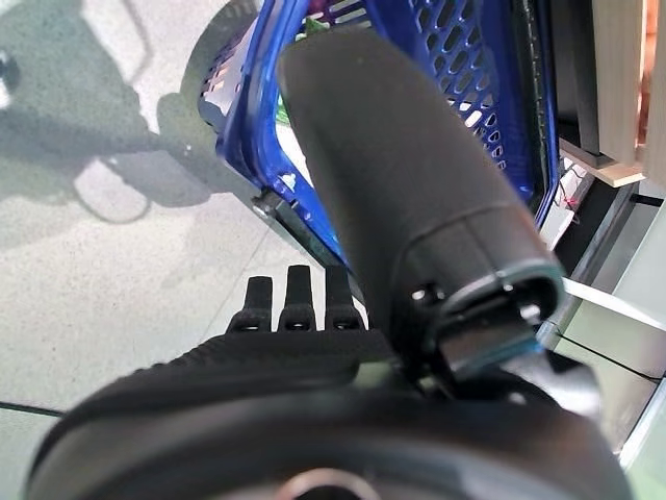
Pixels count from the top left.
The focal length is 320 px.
**What's the distance to point (18, 160) from the camera position? No need to be exact.**
34 centimetres

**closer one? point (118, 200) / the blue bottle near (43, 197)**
I can't spot any blue bottle.

**Where in the image do you see any basket wall, and how far from the camera (in cm)?**
(467, 64), 35 centimetres

**Tell me how far into the scene point (191, 65) sits, measured from the camera. No need to be exact.**
40 centimetres

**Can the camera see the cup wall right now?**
no

